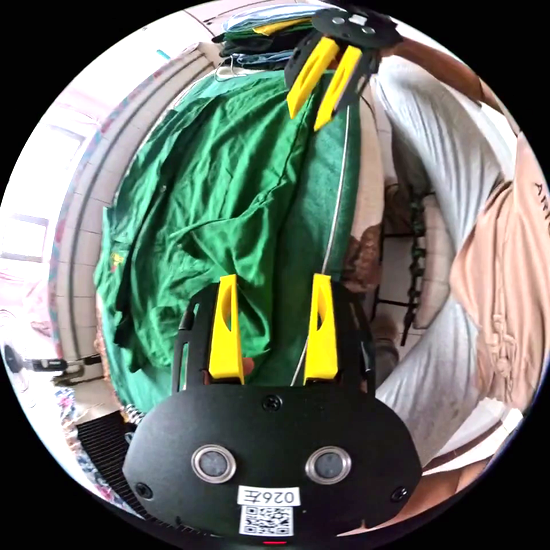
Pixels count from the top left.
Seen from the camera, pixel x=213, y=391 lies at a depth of 48 millimetres.
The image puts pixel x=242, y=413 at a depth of 42 millimetres.
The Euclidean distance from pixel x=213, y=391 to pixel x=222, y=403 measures 6 millimetres.
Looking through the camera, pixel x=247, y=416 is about 42 millimetres away.
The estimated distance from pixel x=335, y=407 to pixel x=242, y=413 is 33 millimetres.
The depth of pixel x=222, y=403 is 45 millimetres.
